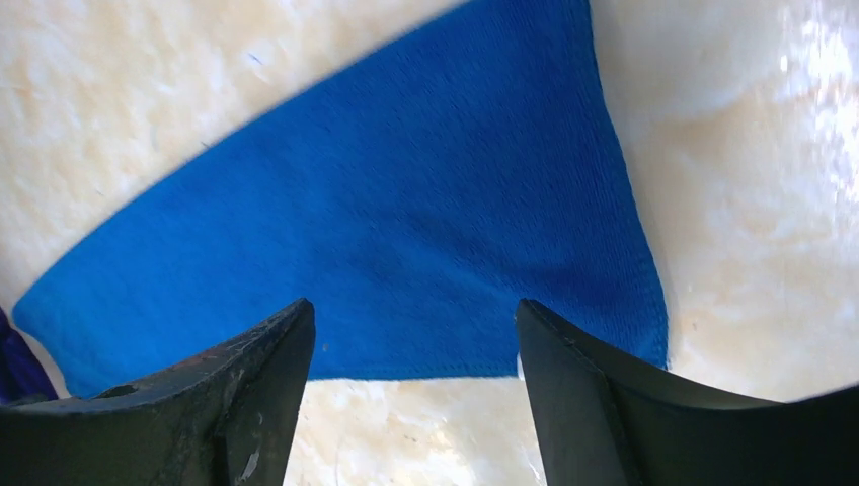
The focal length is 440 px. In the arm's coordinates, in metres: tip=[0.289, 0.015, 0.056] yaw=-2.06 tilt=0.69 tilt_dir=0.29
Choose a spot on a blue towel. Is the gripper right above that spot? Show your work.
Blue towel: at (415, 199)
Spot straight below the gripper: (470, 261)
Offset right in the image: about -0.027 m
Offset up in the image: about 0.023 m
Image right, in the arm's axes = (cos(yaw), sin(yaw)) = (cos(-2.06), sin(-2.06)) = (-0.470, -0.883)
Image up, in the arm's axes = (-sin(yaw), cos(yaw)) = (0.883, -0.470)
Move = offset right * image right + offset up * image up = -0.027 * (-0.470, -0.883) + 0.023 * (0.883, -0.470) = (0.033, 0.013) m
New position = tip + move = (0.289, 0.015) + (0.033, 0.013) = (0.322, 0.028) m
Length of the move = sqrt(0.033^2 + 0.013^2) = 0.035 m
Lined up (within 0.02 m)? 0.035 >= 0.02, so no
